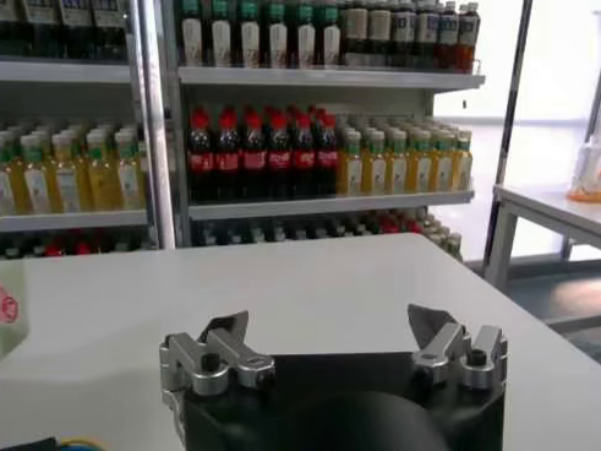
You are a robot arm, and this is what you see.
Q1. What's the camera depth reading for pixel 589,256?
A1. 2337 millimetres

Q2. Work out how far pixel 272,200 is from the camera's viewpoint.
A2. 1163 millimetres

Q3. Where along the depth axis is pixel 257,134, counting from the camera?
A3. 1116 millimetres

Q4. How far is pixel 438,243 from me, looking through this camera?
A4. 1301 millimetres

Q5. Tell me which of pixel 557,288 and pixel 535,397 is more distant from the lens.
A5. pixel 557,288

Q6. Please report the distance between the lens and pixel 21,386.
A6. 371 millimetres

